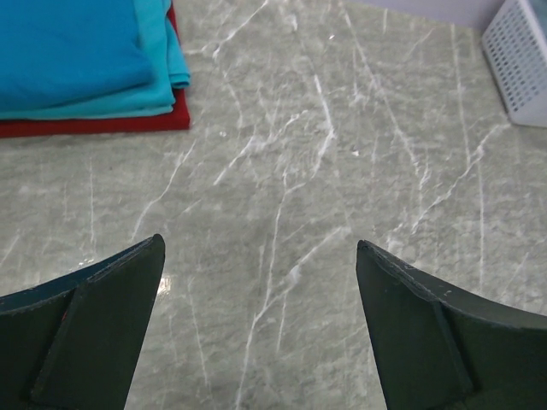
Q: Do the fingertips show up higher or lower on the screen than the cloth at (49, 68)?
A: lower
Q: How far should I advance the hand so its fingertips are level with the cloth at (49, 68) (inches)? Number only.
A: 7.0
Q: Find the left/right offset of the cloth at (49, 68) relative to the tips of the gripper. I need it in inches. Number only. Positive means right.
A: -7.1
